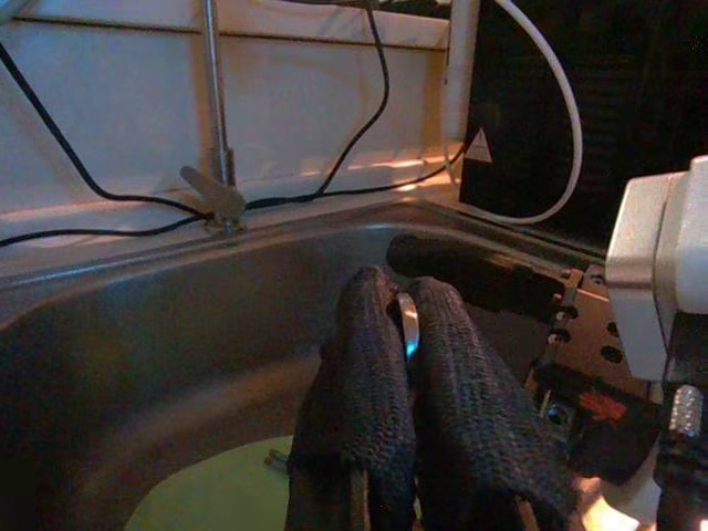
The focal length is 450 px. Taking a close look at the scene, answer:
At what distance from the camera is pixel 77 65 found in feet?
1.291

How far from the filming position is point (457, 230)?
527 millimetres

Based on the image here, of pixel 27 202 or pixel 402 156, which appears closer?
pixel 27 202

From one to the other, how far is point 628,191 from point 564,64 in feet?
1.337

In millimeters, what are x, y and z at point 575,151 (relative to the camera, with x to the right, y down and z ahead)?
(193, -102, 389)

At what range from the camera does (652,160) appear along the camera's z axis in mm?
415

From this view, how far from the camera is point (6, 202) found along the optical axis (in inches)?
16.00

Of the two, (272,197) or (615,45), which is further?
(272,197)

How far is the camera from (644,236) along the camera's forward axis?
10.1cm

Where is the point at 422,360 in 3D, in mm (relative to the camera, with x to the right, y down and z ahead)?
(10, 15, 71)

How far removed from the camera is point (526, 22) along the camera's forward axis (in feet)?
1.101

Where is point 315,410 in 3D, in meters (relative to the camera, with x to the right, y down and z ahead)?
(-0.006, 0.021, 0.065)

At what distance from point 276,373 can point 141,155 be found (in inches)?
10.83

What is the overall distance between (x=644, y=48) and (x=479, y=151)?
19.5 centimetres

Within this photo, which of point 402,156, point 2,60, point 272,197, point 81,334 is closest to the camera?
point 2,60

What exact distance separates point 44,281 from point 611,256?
1.384 feet

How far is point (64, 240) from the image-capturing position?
1.419ft

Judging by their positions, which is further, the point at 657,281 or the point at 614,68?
the point at 614,68

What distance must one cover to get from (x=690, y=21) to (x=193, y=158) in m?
0.483

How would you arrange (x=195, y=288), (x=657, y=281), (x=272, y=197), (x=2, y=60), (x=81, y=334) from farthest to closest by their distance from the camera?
(x=272, y=197), (x=195, y=288), (x=81, y=334), (x=2, y=60), (x=657, y=281)

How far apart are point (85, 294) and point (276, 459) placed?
0.222 meters

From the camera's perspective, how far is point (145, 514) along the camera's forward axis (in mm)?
357

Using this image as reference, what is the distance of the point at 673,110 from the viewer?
39.5 centimetres
